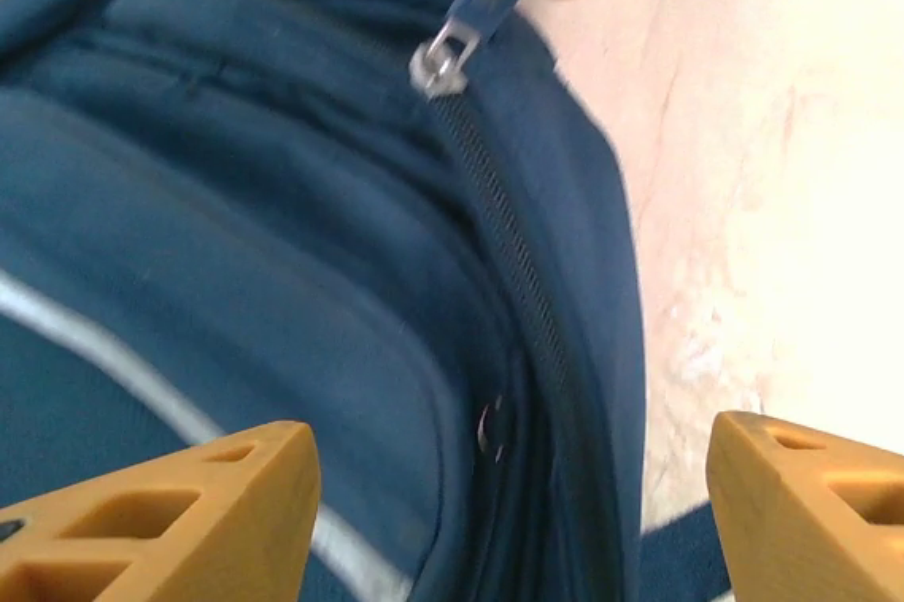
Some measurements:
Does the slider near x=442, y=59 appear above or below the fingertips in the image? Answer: In the image, the slider near x=442, y=59 is above the fingertips.
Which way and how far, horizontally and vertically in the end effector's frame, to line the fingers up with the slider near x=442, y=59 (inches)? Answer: It's 0.5 inches left and 1.8 inches up in the gripper's frame.
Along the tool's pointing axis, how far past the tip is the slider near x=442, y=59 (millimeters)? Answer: The slider near x=442, y=59: 58 millimeters.
